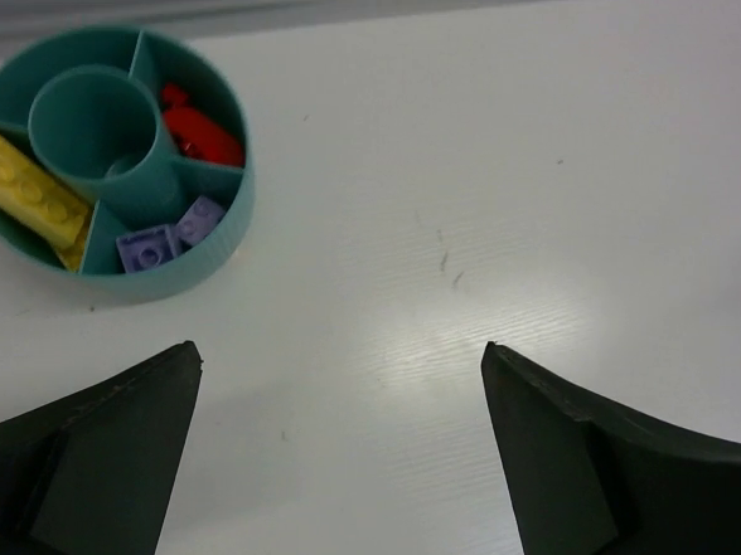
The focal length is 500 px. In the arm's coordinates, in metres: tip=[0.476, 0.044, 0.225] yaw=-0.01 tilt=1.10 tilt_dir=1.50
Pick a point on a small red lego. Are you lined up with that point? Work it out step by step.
Small red lego: at (201, 139)
Spot straight below the gripper: (316, 389)
Gap right in the picture ≈ -0.077 m
Gap up in the picture ≈ 0.150 m
Picture right, in the arm's axes = (cos(yaw), sin(yaw)) = (cos(-0.01), sin(-0.01)) = (1.000, -0.010)
Picture up, in the arm's axes = (-sin(yaw), cos(yaw)) = (0.010, 1.000)
Move = gap right · picture right + gap up · picture up = -0.077 · (1.000, -0.010) + 0.150 · (0.010, 1.000) = (-0.075, 0.151) m
New position = tip + move = (0.476, 0.044) + (-0.075, 0.151) = (0.401, 0.195) m
Distance to move = √((-0.075)² + 0.151²) = 0.169 m
Lined up (within 0.02 m)? 0.169 ≥ 0.02, so no
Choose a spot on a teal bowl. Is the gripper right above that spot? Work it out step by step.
Teal bowl: at (83, 76)
Spot straight below the gripper: (316, 389)
Gap right in the picture ≈ -0.126 m
Gap up in the picture ≈ 0.153 m
Picture right, in the arm's axes = (cos(yaw), sin(yaw)) = (cos(-0.01), sin(-0.01)) = (1.000, -0.010)
Picture up, in the arm's axes = (-sin(yaw), cos(yaw)) = (0.010, 1.000)
Move = gap right · picture right + gap up · picture up = -0.126 · (1.000, -0.010) + 0.153 · (0.010, 1.000) = (-0.124, 0.154) m
New position = tip + move = (0.476, 0.044) + (-0.124, 0.154) = (0.352, 0.198) m
Distance to move = √((-0.124)² + 0.154²) = 0.198 m
Lined up (within 0.02 m)? 0.198 ≥ 0.02, so no
